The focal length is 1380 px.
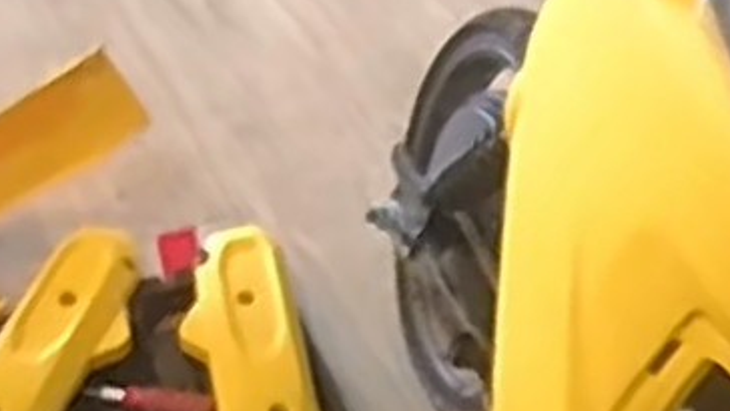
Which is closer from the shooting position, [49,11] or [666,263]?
[666,263]

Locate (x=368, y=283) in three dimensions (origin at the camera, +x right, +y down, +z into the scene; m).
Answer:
(0.003, 0.080, 1.435)

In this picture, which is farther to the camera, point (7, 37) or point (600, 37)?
point (7, 37)

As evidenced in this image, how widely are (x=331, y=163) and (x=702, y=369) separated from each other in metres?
0.805

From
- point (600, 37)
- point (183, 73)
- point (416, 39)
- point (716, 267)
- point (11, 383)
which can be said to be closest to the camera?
point (716, 267)

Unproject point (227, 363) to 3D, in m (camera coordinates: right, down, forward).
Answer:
(-0.123, 0.141, 1.246)

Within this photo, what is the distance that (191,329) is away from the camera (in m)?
1.278

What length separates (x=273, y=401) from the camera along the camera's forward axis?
48.04 inches

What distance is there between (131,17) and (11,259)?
0.345m

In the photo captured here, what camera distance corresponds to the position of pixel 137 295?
4.344 ft

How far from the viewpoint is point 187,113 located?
5.008ft

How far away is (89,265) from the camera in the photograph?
1.314 m

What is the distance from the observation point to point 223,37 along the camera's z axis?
5.345 feet

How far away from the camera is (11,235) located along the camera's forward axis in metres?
1.457

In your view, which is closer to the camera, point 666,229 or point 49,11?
point 666,229

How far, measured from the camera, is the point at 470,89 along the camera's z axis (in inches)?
49.63

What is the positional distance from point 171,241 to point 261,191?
15.8cm

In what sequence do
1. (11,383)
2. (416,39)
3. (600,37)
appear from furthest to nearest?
(416,39) → (11,383) → (600,37)

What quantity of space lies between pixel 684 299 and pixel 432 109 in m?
0.595

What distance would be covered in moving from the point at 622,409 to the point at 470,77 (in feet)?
1.727

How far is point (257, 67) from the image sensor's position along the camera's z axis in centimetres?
160.3

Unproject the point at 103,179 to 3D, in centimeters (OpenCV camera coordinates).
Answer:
(-28.5, -2.9, 151.0)

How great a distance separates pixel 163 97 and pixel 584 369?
0.851 m
